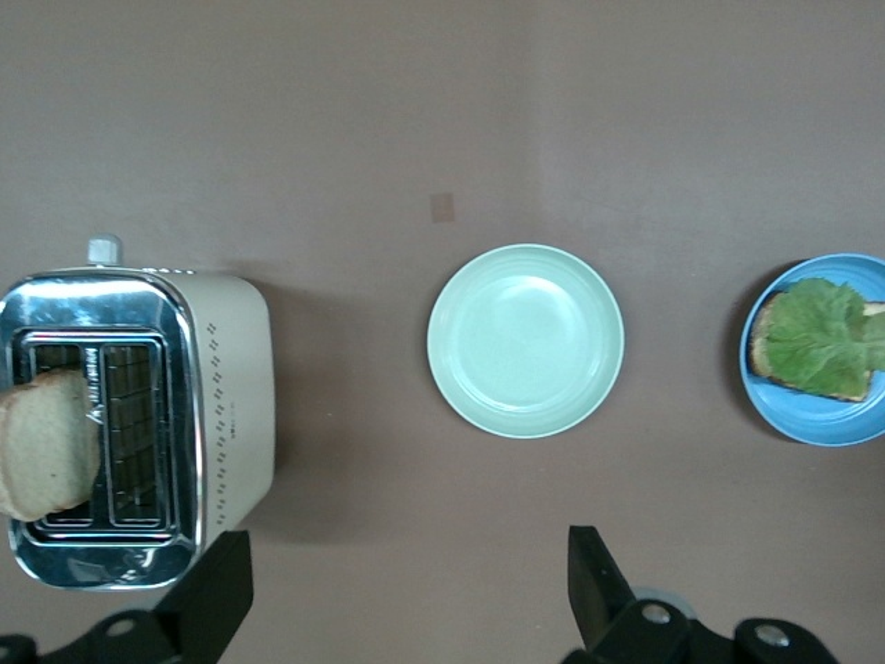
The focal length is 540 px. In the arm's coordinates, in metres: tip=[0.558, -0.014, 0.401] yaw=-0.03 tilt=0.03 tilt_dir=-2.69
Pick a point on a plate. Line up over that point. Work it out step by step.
Plate: at (527, 325)
Where the gripper would land: (449, 358)
Error right in the image: about 0.082 m
Error up in the image: about 0.032 m
Image right, in the arm's axes = (cos(yaw), sin(yaw)) = (cos(-0.03), sin(-0.03)) = (1.000, -0.030)
Image up, in the arm's axes = (-sin(yaw), cos(yaw)) = (0.030, 1.000)
Move = error right * image right + error up * image up = 0.082 * (1.000, -0.030) + 0.032 * (0.030, 1.000) = (0.083, 0.030) m
Target = tip + move = (0.558, -0.014) + (0.083, 0.030) = (0.641, 0.016) m
Length of the move = sqrt(0.083^2 + 0.030^2) = 0.088 m
Lined up to begin with (within 0.02 m)? 0.088 >= 0.02, so no
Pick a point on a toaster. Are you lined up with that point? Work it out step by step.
Toaster: at (168, 345)
Where the gripper would land: (449, 358)
Error right in the image: about -0.202 m
Error up in the image: about 0.037 m
Image right, in the arm's axes = (cos(yaw), sin(yaw)) = (cos(-0.03), sin(-0.03)) = (1.000, -0.030)
Image up, in the arm's axes = (-sin(yaw), cos(yaw)) = (0.030, 1.000)
Move = error right * image right + error up * image up = -0.202 * (1.000, -0.030) + 0.037 * (0.030, 1.000) = (-0.201, 0.043) m
Target = tip + move = (0.558, -0.014) + (-0.201, 0.043) = (0.357, 0.029) m
Length of the move = sqrt((-0.201)^2 + 0.043^2) = 0.206 m
Lined up (within 0.02 m)? 0.206 >= 0.02, so no
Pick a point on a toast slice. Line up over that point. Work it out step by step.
Toast slice: at (50, 459)
Where the gripper would land: (449, 358)
Error right in the image: about -0.288 m
Error up in the image: about -0.045 m
Image right, in the arm's axes = (cos(yaw), sin(yaw)) = (cos(-0.03), sin(-0.03)) = (1.000, -0.030)
Image up, in the arm's axes = (-sin(yaw), cos(yaw)) = (0.030, 1.000)
Move = error right * image right + error up * image up = -0.288 * (1.000, -0.030) + (-0.045) * (0.030, 1.000) = (-0.289, -0.036) m
Target = tip + move = (0.558, -0.014) + (-0.289, -0.036) = (0.269, -0.050) m
Length of the move = sqrt((-0.289)^2 + (-0.036)^2) = 0.291 m
Lined up to begin with (within 0.02 m)? 0.291 >= 0.02, so no
